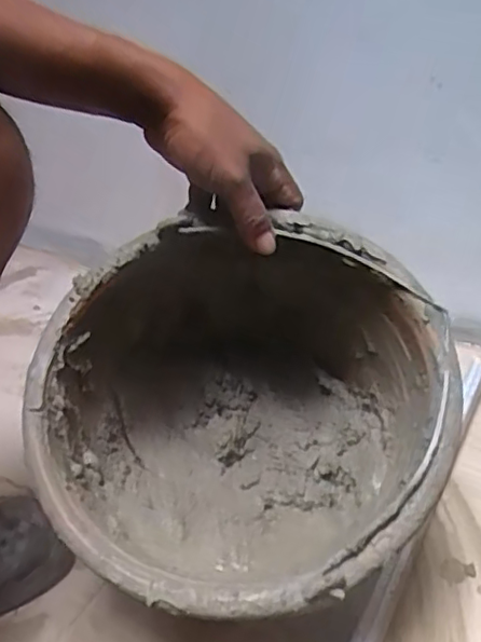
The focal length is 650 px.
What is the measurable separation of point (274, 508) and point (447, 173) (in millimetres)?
486

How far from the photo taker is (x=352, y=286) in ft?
1.778

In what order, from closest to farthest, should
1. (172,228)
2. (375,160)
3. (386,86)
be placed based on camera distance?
(172,228)
(386,86)
(375,160)

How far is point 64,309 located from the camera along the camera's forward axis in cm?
46.3

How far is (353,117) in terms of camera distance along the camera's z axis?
0.798m

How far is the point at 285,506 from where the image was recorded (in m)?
0.509

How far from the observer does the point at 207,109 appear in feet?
1.388

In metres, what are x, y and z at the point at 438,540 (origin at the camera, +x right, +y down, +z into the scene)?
(0.175, 0.193, 0.576)

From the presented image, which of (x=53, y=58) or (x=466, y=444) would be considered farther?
(x=466, y=444)

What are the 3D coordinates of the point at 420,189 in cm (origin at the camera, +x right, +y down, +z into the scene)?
(23.7, -17.4, 85.4)

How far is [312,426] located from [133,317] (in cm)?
18.5

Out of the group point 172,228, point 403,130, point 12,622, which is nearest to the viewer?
point 172,228

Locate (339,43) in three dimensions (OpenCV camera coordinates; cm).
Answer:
(9.8, -27.6, 64.4)

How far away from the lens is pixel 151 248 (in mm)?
481

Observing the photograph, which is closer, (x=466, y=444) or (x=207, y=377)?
(x=207, y=377)

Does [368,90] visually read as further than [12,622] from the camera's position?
Yes

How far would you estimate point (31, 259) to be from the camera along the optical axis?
1097mm

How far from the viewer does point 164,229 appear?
0.471m

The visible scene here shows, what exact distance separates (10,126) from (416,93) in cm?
41.5

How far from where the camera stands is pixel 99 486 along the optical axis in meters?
0.478

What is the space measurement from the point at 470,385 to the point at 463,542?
18.3 centimetres

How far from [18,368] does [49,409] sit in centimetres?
41.6

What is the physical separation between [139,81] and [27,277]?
2.336 ft
